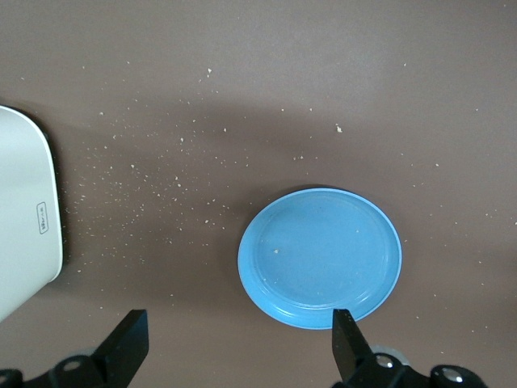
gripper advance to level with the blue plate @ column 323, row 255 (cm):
23.2
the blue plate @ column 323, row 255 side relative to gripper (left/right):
right
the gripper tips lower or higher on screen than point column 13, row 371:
higher
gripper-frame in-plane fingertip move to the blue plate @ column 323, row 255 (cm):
right by 8.9, down by 3.2
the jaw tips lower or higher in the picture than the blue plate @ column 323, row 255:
lower
